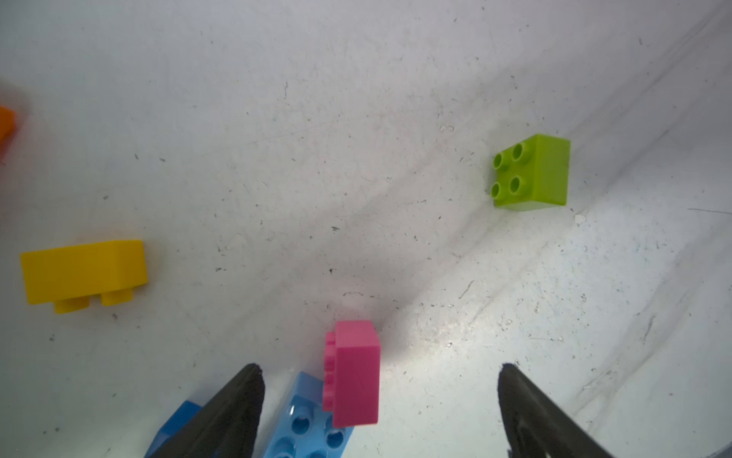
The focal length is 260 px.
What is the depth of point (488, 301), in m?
0.15
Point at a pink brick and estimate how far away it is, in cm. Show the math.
Location: (352, 358)
Endpoints: (325, 373), (379, 375)
Apparent size = √((379 - 325)² + (375 - 373)²) = 54 px
True size ≈ 2.3 cm
Distance from the camera = focal length × true size / apparent size = 260 × 2.3 / 54 = 11.1 cm
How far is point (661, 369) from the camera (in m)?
0.18
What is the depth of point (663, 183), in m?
0.18
